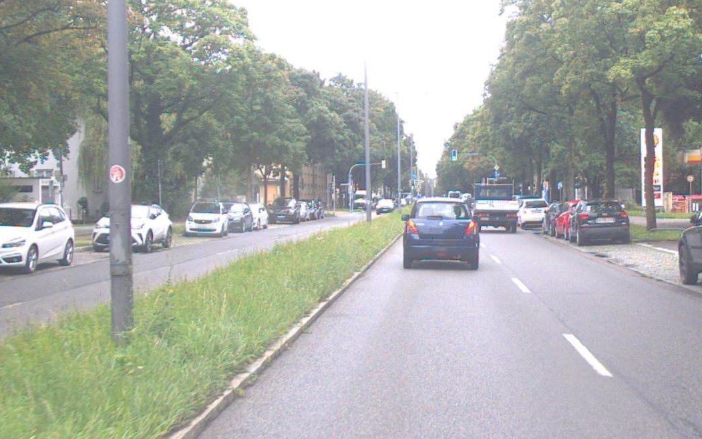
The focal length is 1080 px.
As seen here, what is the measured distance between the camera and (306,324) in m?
12.2

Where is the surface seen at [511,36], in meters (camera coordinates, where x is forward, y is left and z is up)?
(47.75, -7.18, 7.83)

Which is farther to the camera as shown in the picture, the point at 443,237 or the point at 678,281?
the point at 443,237

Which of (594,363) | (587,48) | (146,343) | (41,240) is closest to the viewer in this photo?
(146,343)

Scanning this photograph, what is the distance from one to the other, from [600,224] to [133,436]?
3118 cm

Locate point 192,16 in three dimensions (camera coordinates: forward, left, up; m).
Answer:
(48.67, 6.99, 8.61)

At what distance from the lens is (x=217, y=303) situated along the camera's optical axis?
37.0 ft

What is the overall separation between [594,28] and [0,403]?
1235 inches

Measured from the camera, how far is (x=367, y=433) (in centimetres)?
715

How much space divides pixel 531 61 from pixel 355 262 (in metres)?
27.3

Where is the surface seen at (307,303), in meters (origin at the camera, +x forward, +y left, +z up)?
(13.36, 0.52, -0.97)

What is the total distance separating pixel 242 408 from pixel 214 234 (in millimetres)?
41808

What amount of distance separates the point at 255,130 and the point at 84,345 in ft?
229

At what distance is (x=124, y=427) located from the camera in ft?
19.9

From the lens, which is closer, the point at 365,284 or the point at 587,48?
the point at 365,284

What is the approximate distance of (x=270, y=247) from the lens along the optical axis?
2127 centimetres

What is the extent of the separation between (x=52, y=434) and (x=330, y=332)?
6.83 meters

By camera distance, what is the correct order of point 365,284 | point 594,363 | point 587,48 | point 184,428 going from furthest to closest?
point 587,48 > point 365,284 > point 594,363 > point 184,428

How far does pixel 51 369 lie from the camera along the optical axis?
726 cm

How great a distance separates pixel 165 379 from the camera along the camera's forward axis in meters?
7.16

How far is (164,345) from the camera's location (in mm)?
7918

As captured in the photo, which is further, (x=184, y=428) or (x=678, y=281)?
(x=678, y=281)

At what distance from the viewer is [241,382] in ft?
28.0
